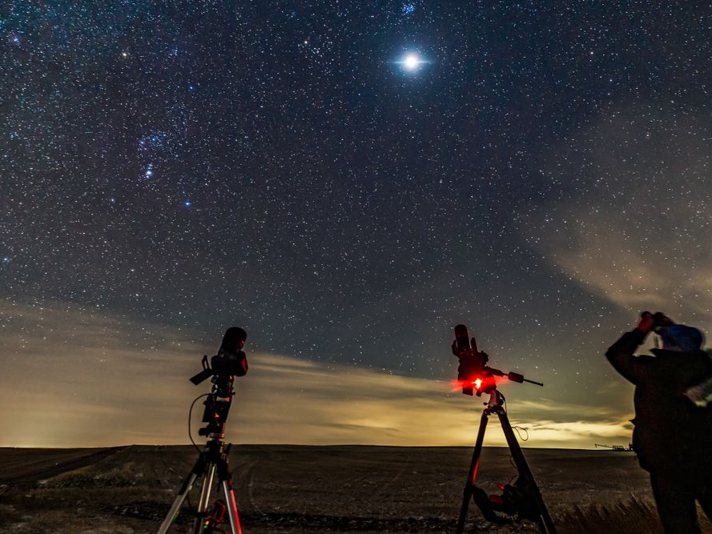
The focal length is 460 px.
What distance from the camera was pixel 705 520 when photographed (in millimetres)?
7119

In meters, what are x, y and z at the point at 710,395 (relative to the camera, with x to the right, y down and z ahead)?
(2.44, 0.88, 3.08)

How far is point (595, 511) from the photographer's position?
7.78 m

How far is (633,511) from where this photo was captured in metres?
7.47

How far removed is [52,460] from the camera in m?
32.6

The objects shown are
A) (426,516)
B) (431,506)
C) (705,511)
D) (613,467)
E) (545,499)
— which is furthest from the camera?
(613,467)

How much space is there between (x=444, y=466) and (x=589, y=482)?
10339 mm

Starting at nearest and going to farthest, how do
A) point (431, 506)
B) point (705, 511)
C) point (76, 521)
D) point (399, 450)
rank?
point (705, 511), point (76, 521), point (431, 506), point (399, 450)

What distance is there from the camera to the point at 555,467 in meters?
33.4

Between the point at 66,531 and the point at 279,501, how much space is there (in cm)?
677

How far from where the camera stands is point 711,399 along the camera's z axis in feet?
10.1

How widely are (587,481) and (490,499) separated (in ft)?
82.7

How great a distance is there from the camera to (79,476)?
65.9 ft

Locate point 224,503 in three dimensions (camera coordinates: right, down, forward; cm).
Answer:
(-104, 189, 373)

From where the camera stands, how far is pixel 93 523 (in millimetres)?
9167

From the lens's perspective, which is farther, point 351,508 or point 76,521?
point 351,508

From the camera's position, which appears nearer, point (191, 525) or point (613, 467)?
point (191, 525)

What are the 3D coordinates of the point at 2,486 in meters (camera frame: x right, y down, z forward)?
(-13.32, 8.32, 18.00)

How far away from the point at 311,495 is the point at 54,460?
25.8 metres

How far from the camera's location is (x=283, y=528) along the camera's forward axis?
9.29m

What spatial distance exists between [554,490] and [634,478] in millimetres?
9009

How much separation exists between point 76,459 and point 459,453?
3722cm
